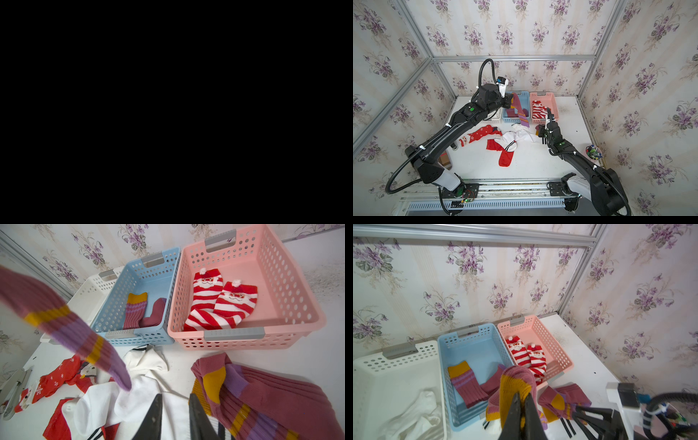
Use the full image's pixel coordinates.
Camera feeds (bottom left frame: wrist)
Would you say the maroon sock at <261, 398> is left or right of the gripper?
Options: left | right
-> right
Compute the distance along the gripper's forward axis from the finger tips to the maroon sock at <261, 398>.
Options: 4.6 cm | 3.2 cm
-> 4.6 cm
